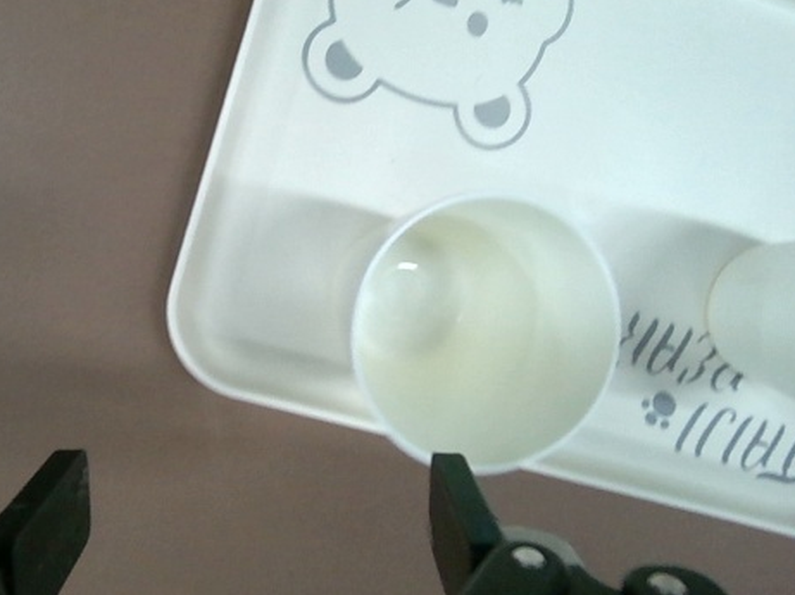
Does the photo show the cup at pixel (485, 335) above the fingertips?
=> yes
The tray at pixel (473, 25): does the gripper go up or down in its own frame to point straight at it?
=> up
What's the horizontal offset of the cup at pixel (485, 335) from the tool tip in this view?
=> 3.0 inches to the right
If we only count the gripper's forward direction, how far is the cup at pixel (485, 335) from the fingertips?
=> 3.1 inches
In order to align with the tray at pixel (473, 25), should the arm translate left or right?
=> right
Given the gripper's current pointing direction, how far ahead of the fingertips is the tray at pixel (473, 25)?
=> 4.2 inches
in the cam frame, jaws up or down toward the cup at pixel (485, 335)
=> up
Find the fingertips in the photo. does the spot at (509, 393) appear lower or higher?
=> higher
